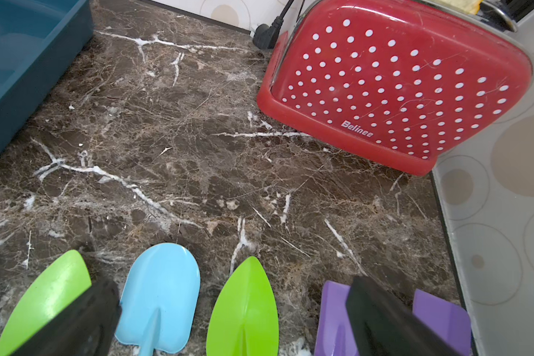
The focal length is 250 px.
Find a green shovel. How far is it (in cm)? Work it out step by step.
Pixel: (242, 312)
Opposite edges: (211, 314), (277, 314)
Apparent size = 277 - 211 = 66 px
Actual size ~ 6.8 cm
Distance from the camera = focal length * actual size / apparent size = 250 * 6.8 / 66 = 25.8 cm
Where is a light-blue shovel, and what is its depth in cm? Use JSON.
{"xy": [160, 297], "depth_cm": 24.4}
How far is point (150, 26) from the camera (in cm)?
43.1
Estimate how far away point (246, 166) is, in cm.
34.1
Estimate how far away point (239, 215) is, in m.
0.308
